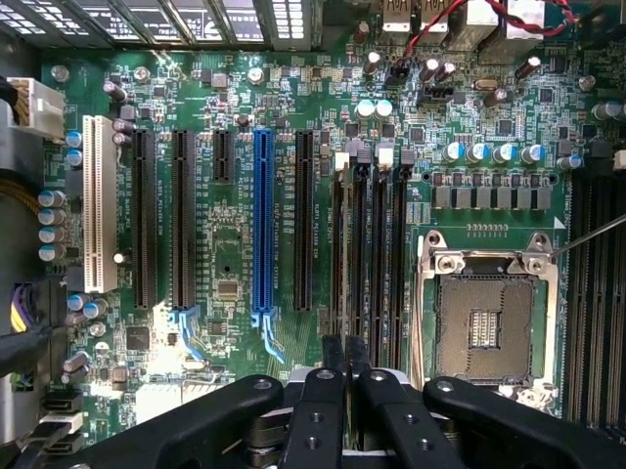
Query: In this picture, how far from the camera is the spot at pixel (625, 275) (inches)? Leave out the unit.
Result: 7.7
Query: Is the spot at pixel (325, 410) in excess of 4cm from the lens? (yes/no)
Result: Yes.
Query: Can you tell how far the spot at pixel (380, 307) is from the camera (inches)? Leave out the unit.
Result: 7.8
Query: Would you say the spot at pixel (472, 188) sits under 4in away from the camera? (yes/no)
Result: No.
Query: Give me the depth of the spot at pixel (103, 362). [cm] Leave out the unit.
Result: 20.0
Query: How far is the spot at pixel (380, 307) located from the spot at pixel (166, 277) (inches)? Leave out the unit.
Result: 4.3
